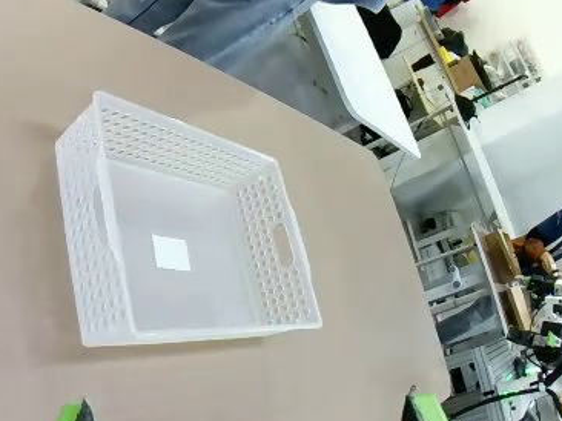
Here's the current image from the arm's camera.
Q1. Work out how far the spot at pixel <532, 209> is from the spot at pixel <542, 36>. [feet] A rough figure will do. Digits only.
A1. 5

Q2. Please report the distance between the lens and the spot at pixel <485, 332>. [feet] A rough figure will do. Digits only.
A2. 9

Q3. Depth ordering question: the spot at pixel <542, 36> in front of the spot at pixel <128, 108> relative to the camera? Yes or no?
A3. no

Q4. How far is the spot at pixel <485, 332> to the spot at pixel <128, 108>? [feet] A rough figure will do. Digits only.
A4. 9

